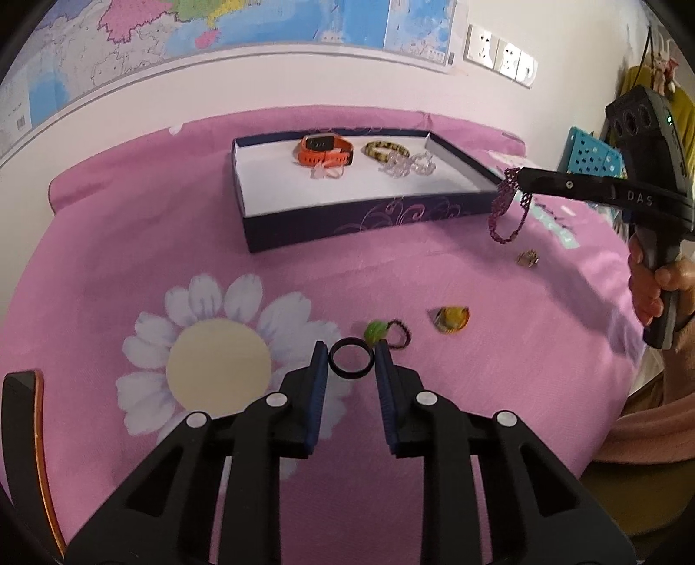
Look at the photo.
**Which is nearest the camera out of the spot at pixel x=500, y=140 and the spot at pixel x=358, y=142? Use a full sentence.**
Of the spot at pixel x=500, y=140 and the spot at pixel x=358, y=142, the lower depth value goes to the spot at pixel x=358, y=142.

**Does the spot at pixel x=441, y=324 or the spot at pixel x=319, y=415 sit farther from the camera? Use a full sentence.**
Between the spot at pixel x=441, y=324 and the spot at pixel x=319, y=415, the more distant from the lens is the spot at pixel x=441, y=324.

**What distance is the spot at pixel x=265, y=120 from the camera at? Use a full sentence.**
The estimated depth of the spot at pixel x=265, y=120 from the camera is 336 millimeters.

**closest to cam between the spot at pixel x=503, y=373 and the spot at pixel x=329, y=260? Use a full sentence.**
Depth-wise, of the spot at pixel x=503, y=373 and the spot at pixel x=329, y=260, the nearer is the spot at pixel x=503, y=373.

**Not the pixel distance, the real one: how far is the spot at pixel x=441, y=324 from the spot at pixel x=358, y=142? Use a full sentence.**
The real-world distance between the spot at pixel x=441, y=324 and the spot at pixel x=358, y=142 is approximately 284 millimeters.

